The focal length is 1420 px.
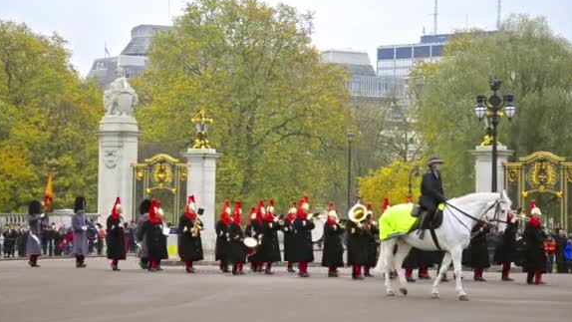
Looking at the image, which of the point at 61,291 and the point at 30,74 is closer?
the point at 61,291

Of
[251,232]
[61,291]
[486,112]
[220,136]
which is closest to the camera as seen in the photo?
[61,291]

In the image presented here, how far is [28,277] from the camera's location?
93.8 feet

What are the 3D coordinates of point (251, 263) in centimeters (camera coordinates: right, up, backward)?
(-82, -245, -3390)

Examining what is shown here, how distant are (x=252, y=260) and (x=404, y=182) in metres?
37.4

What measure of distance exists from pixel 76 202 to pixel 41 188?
96.9 feet

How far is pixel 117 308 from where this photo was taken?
20.4 metres

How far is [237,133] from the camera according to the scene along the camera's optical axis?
62.5 m

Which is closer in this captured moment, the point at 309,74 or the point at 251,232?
the point at 251,232

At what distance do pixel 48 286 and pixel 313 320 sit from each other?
8.27 meters

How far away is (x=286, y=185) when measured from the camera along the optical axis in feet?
204

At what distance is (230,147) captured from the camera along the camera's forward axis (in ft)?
202

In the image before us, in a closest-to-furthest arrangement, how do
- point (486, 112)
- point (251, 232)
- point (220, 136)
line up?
point (251, 232) < point (486, 112) < point (220, 136)

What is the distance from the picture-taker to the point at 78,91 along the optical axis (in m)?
69.7

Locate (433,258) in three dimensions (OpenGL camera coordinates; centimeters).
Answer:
(323, -213, -3100)

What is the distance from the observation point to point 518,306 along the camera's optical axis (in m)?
21.5

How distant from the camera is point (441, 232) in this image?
23762 mm

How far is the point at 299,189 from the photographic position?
62.7m

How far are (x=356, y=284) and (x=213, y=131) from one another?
3384 centimetres

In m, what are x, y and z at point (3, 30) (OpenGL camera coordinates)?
(-13.11, 6.06, -65.88)

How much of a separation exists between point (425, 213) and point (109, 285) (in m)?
6.20

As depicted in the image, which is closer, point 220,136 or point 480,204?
point 480,204

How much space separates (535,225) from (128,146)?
2093 centimetres
